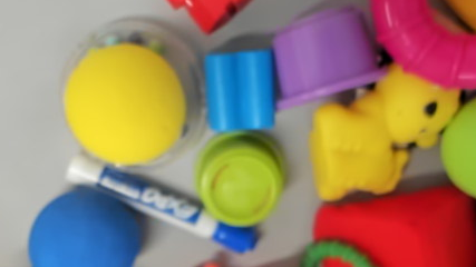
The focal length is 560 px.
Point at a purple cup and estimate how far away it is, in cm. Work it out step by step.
Location: (324, 51)
Opposite edges: (278, 68), (370, 40)
Size in pixels = √((370 − 278)² + (68 − 40)²) = 96 px
Actual size ≈ 4.7 cm
Distance = focal length × actual size / size in pixels = 560 × 4.7 / 96 = 27.4 cm
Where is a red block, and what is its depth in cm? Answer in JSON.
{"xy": [419, 235], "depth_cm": 30.1}
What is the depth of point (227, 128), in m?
0.30
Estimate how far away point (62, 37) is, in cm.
32.4
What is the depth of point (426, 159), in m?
0.34
